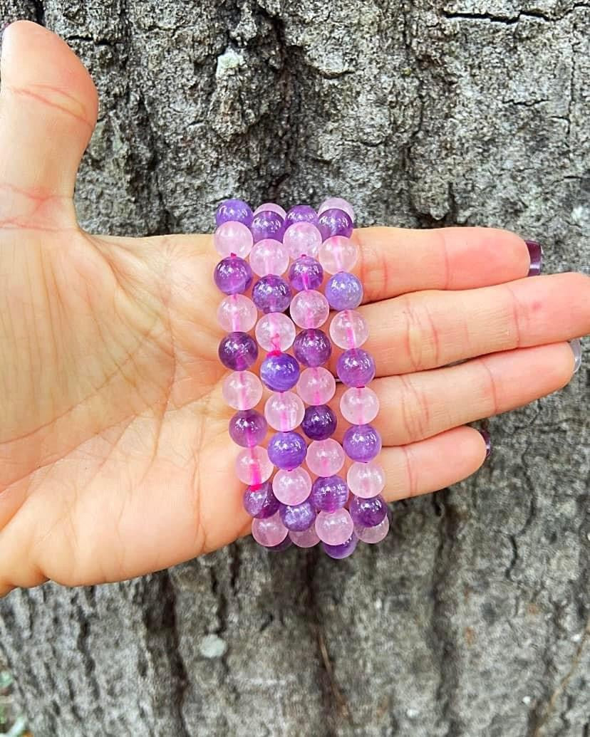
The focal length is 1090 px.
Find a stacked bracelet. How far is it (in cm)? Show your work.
Pixel: (299, 375)
Edge pixels: (273, 204), (329, 555)
Span in the image = √((329 - 273)² + (555 - 204)²) = 355 px
Actual span ≈ 7.7 cm
Depth = focal length · actual span / span in the image = 1090 · 7.7 / 355 = 23.6 cm
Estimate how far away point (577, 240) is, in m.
0.244
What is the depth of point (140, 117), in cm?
24.1
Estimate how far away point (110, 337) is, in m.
0.233
